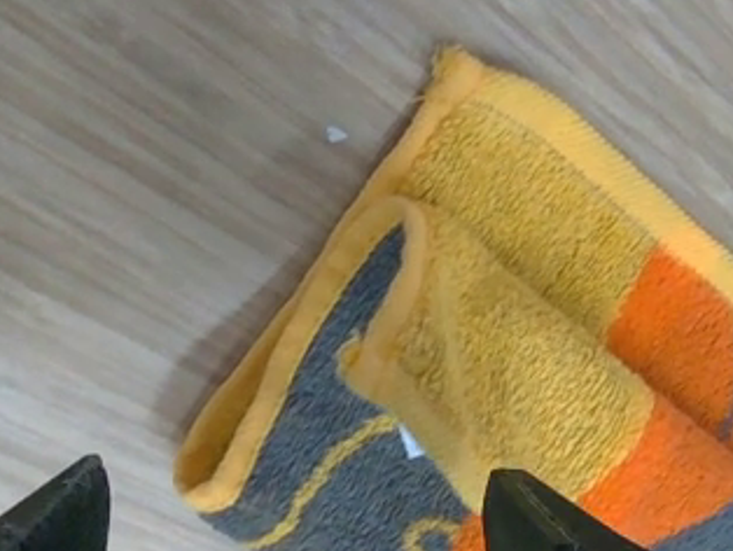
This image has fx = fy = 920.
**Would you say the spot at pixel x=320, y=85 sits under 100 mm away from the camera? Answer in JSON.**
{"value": false}

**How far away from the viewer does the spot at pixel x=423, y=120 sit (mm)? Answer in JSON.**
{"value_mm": 183}

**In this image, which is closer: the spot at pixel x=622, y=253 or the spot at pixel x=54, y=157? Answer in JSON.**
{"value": "spot at pixel x=54, y=157"}

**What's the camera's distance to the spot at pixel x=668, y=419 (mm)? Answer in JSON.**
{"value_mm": 200}

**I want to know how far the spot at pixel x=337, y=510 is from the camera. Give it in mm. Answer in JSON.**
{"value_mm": 192}

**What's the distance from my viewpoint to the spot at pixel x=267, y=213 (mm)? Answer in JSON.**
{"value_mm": 182}

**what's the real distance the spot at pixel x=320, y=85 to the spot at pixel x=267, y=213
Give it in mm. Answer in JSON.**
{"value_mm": 26}

